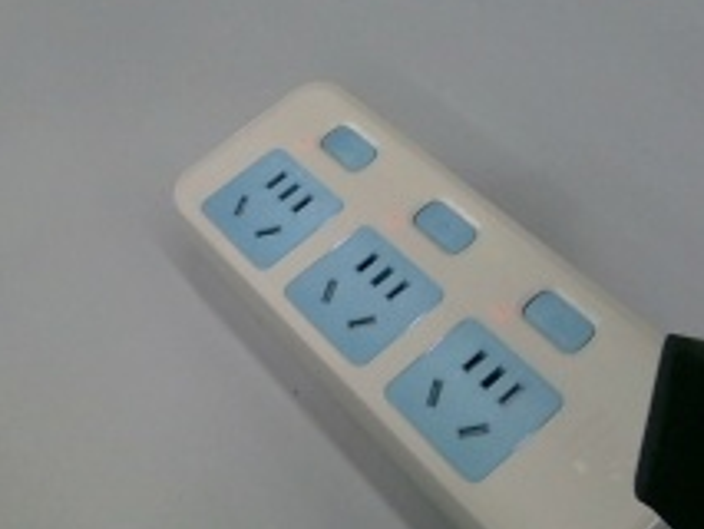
What's the distance between the surface at column 213, row 342 and the power strip at column 411, row 312?
A: 7 cm
B: 11 cm
=> A
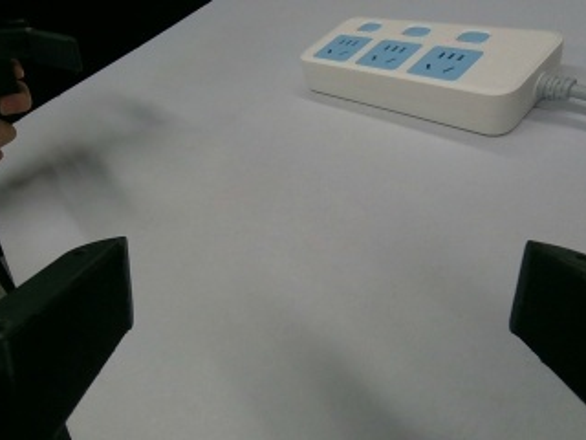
What's the distance between the surface at column 303, row 246 and the strip at column 433, row 66?
A: 24 cm
B: 14 cm
C: 42 cm
=> B
